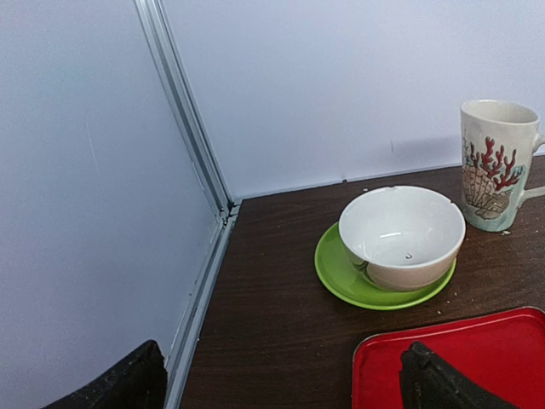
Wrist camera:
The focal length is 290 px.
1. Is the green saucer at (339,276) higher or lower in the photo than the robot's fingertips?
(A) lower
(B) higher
(B) higher
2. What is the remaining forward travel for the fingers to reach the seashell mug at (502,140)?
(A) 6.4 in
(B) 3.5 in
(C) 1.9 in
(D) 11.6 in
(A) 6.4 in
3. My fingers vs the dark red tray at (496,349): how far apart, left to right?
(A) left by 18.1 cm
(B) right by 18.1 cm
(B) right by 18.1 cm
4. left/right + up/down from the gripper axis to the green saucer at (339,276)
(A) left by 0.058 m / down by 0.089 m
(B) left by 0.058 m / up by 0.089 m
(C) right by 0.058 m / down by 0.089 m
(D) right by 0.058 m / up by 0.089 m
(C) right by 0.058 m / down by 0.089 m
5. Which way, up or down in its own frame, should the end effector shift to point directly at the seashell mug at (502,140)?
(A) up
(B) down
(A) up
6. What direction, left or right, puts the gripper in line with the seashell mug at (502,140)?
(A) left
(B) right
(B) right
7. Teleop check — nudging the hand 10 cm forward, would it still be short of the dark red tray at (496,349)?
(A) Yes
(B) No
(B) No
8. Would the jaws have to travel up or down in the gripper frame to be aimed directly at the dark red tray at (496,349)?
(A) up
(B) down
(B) down
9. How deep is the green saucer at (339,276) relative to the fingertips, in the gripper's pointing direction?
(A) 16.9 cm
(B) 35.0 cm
(A) 16.9 cm
